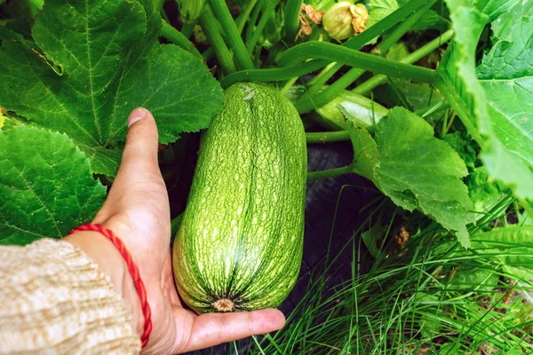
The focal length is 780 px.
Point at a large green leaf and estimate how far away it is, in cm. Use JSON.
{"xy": [415, 169], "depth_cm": 54.1}
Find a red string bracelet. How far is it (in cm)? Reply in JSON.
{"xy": [131, 272], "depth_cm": 42.9}
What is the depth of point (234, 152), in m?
0.536
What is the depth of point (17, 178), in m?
0.451
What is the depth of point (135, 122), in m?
0.493
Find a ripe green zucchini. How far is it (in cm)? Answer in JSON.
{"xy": [245, 207], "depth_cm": 51.5}
